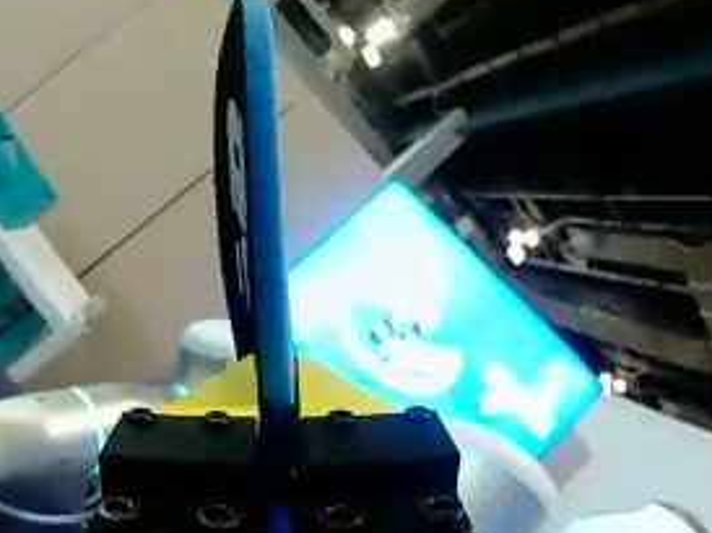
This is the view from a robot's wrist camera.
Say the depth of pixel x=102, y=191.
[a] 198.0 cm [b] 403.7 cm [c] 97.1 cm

[a]

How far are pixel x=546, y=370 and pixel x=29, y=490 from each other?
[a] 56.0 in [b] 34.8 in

[a]

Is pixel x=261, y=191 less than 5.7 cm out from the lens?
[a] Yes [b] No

[b]

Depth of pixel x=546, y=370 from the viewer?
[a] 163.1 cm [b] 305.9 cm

[a]

